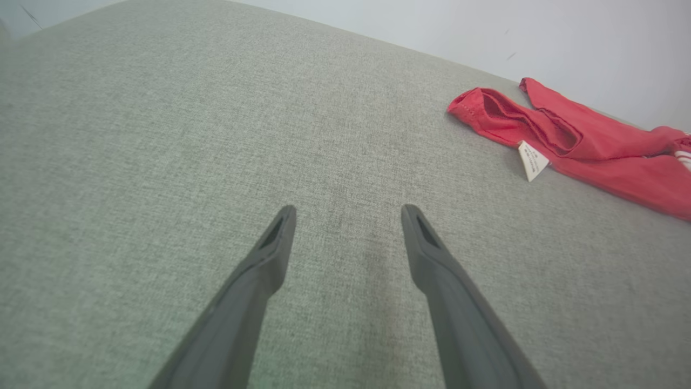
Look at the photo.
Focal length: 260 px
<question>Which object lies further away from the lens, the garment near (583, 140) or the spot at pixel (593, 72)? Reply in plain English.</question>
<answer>Probably the spot at pixel (593, 72).</answer>
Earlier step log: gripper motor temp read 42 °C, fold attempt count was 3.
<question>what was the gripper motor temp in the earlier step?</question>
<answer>The gripper motor temp was 42 °C.</answer>
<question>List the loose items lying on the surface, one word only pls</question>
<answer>Cloth</answer>
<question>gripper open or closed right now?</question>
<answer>Open, nothing between the fingers.</answer>
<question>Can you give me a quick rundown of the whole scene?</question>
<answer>Two dark gripper fingers reach in from the bottom over a grey-green, fabric-like surface. A crumpled red cloth item with a white tag lies at the right, running out of frame. A pale wall is behind the surface.</answer>
